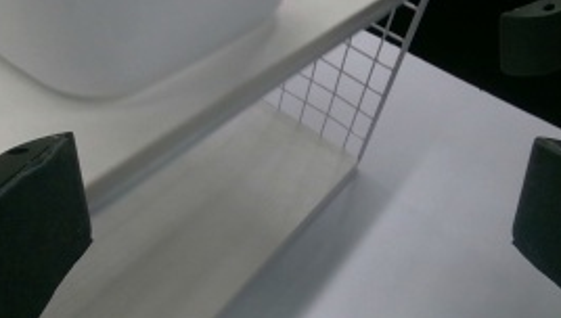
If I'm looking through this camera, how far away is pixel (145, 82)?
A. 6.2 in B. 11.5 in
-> A.
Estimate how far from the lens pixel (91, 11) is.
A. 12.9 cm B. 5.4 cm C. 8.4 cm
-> A.
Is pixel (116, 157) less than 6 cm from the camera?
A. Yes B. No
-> B.
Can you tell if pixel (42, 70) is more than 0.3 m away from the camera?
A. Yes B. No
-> B.
